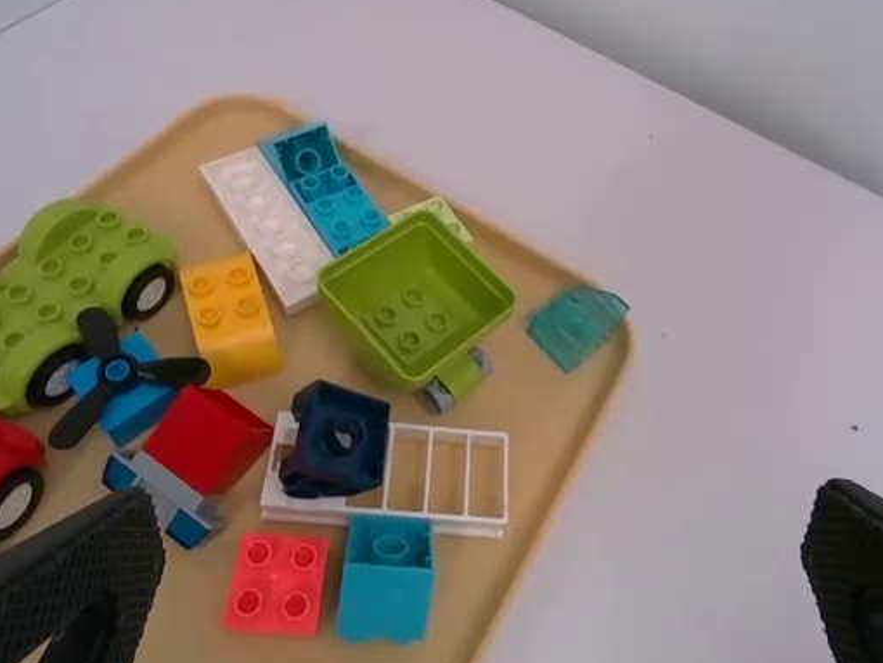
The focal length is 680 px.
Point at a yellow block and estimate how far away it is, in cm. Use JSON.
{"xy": [227, 305], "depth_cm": 29.4}
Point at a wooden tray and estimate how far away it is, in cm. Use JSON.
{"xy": [549, 409], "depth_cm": 31.5}
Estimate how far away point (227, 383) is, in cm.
29.6
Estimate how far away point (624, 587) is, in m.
0.28
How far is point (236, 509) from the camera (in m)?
0.27
